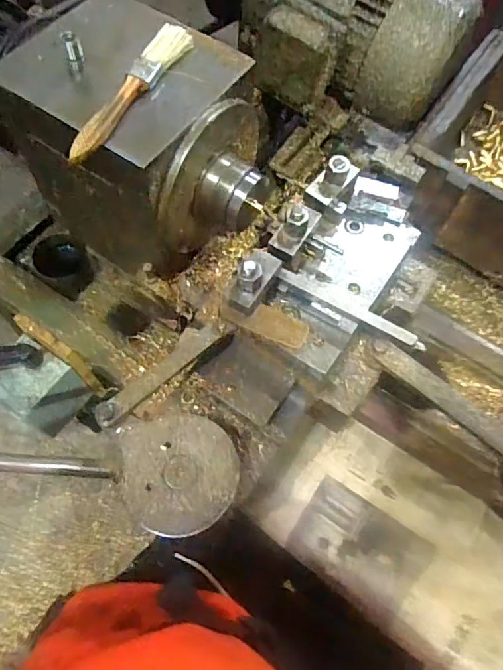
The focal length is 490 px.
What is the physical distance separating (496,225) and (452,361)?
0.694ft

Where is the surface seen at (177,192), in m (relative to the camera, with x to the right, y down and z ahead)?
(-0.063, -0.122, 0.417)

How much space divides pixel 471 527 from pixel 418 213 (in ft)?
1.280

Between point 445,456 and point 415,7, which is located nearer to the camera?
point 445,456

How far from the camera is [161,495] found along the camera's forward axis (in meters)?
0.398

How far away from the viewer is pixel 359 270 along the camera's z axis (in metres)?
0.464

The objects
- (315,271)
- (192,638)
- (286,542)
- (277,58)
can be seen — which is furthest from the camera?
(277,58)

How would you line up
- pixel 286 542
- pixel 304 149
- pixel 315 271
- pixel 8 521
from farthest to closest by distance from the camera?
1. pixel 8 521
2. pixel 304 149
3. pixel 286 542
4. pixel 315 271

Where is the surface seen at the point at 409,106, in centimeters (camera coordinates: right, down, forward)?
(19.6, -28.3, 60.4)

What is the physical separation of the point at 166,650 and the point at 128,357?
0.345 meters

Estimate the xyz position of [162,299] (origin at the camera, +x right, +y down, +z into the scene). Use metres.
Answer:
(-0.096, -0.038, 0.527)

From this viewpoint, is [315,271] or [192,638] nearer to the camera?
[192,638]

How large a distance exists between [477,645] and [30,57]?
2.264 ft

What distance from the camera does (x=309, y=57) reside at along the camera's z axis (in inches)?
22.71

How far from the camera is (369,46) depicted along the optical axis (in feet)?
1.921

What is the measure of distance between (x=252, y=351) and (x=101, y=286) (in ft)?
1.016

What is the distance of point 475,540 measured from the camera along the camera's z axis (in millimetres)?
507

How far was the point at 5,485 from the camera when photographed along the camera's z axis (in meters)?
1.289

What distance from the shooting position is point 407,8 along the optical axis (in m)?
0.560

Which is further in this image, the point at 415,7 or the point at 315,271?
the point at 415,7

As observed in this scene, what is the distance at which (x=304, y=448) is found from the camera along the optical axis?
55.2 centimetres

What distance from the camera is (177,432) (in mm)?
419

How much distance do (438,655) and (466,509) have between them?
146mm
